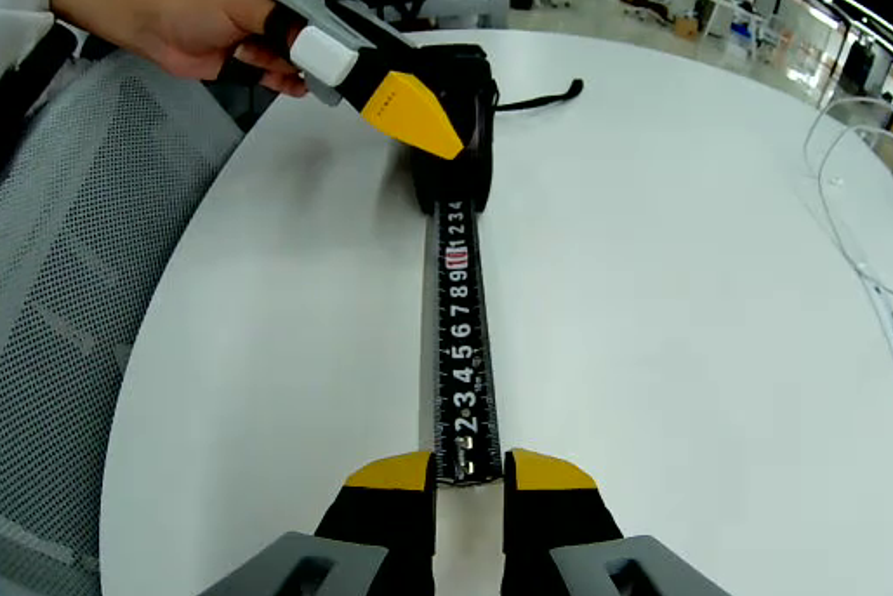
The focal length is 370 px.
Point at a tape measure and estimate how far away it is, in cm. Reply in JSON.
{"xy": [464, 409], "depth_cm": 11.6}
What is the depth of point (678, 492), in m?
0.122
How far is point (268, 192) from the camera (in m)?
0.235
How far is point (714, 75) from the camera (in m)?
0.426
